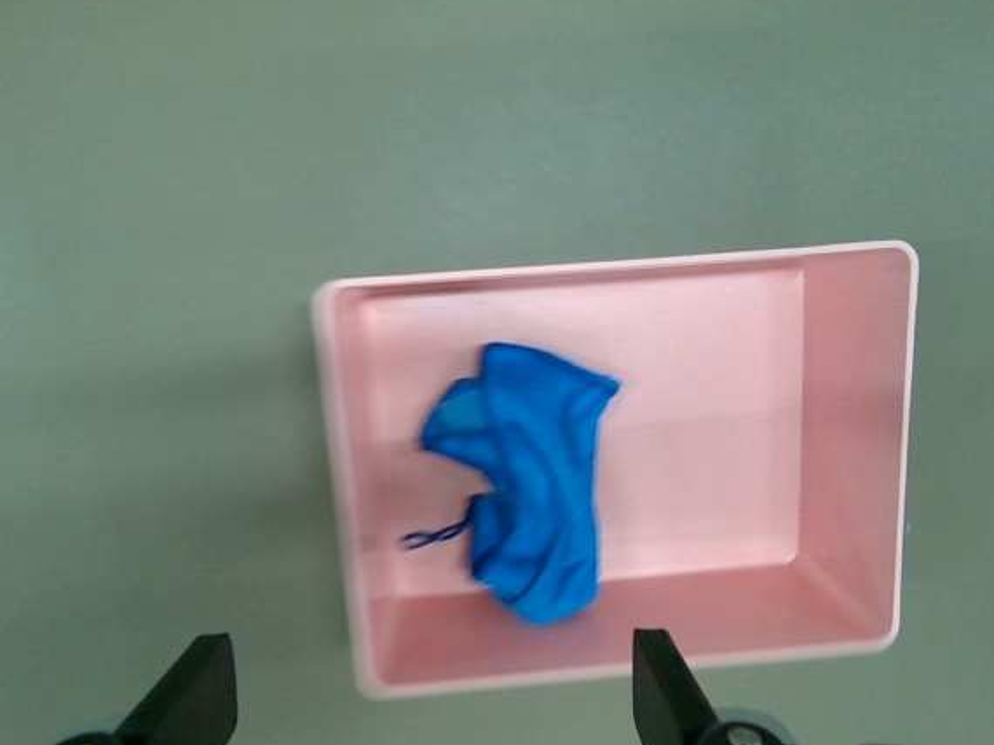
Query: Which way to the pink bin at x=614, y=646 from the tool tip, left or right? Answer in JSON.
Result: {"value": "right"}
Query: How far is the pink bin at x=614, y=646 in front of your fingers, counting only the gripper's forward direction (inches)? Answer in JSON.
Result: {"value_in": 9.7}
